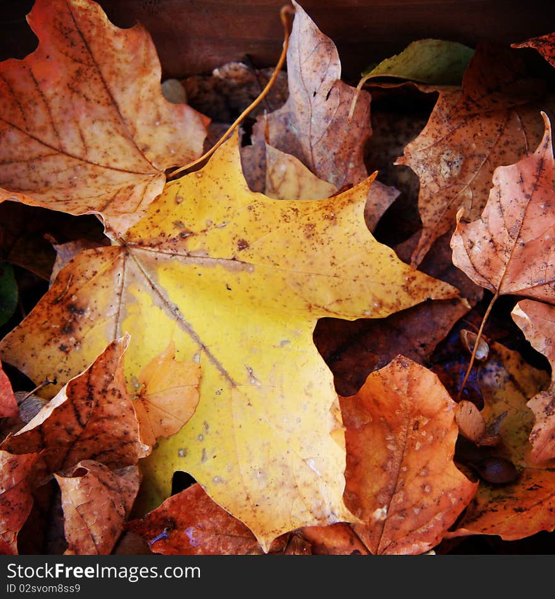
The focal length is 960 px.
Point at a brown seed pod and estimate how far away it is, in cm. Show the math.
Pixel: (497, 470)
Opposite edges: (473, 466), (519, 475)
Apparent span = √((519 - 473)² + (475 - 466)²) = 47 px
Actual span ≈ 1.4 cm
Depth = focal length · actual span / apparent span = 960 · 1.4 / 47 = 28.6 cm
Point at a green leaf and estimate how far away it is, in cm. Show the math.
Pixel: (426, 63)
Opposite edges: (362, 73), (470, 58)
Apparent span = √((470 - 362)² + (73 - 58)²) = 109 px
Actual span ≈ 3.5 cm
Depth = focal length · actual span / apparent span = 960 · 3.5 / 109 = 30.8 cm
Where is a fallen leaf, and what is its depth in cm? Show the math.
Pixel: (471, 140)
Opposite edges: (412, 263), (516, 58)
Apparent span = √((516 - 412)² + (263 - 58)²) = 230 px
Actual span ≈ 7.1 cm
Depth = focal length · actual span / apparent span = 960 · 7.1 / 230 = 29.6 cm
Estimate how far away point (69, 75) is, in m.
0.29
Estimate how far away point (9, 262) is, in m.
0.32
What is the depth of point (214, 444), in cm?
27.7
